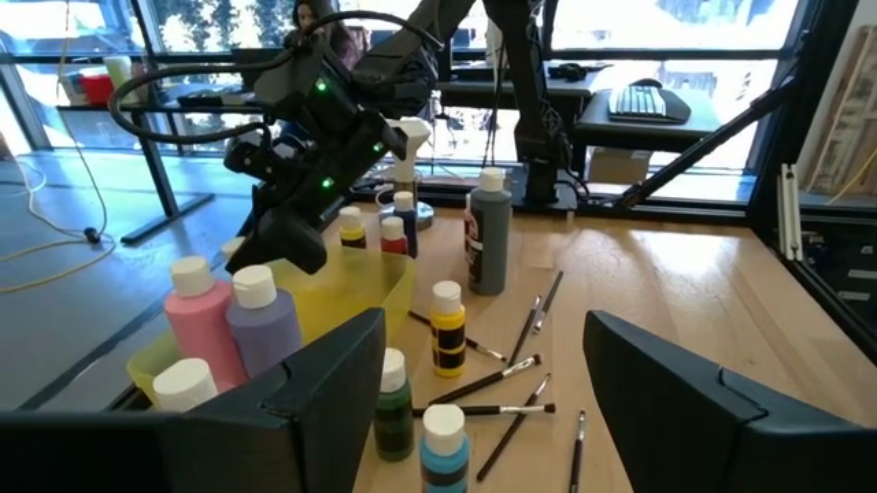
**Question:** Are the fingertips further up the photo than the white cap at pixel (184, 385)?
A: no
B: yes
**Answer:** B: yes

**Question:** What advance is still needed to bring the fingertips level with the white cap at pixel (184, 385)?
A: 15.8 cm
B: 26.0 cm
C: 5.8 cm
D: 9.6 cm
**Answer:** D: 9.6 cm

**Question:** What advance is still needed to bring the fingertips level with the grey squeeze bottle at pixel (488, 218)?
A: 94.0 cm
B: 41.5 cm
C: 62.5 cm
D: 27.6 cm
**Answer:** B: 41.5 cm

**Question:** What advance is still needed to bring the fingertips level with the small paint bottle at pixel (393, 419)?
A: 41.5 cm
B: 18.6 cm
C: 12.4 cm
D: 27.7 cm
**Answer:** B: 18.6 cm

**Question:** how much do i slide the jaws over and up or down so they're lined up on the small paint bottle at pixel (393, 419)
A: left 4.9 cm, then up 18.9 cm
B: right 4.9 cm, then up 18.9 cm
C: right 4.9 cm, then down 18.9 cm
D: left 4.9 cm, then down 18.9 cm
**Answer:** D: left 4.9 cm, then down 18.9 cm

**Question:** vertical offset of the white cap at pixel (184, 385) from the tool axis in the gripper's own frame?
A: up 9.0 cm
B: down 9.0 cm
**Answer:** B: down 9.0 cm

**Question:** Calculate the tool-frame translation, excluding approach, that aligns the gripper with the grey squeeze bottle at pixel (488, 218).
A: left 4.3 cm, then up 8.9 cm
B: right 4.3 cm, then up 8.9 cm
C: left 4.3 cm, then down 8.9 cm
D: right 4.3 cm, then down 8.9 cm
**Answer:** D: right 4.3 cm, then down 8.9 cm

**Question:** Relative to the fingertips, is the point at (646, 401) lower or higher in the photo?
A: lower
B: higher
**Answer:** A: lower

